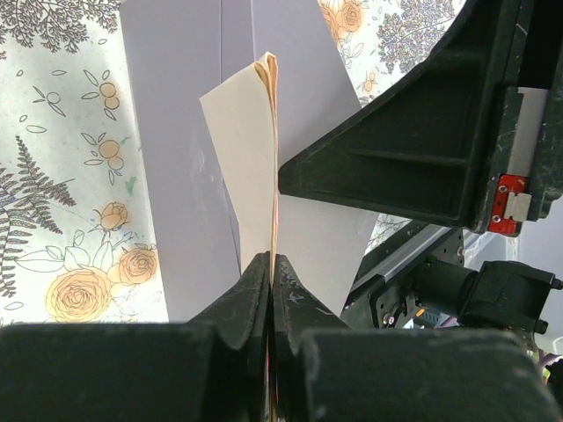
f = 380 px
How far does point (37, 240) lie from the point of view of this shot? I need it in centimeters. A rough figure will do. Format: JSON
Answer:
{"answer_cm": 22}
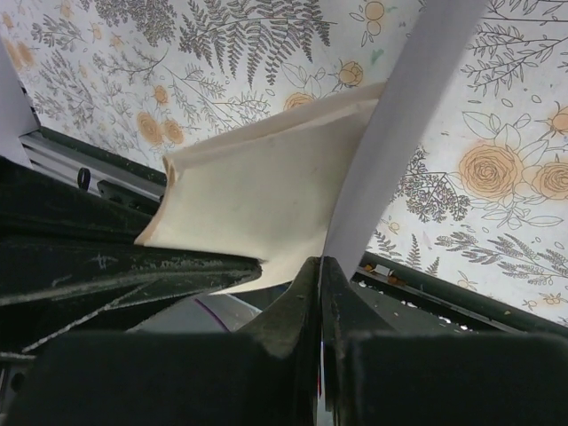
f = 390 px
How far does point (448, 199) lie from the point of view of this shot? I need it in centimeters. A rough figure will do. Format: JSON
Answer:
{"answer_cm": 27}
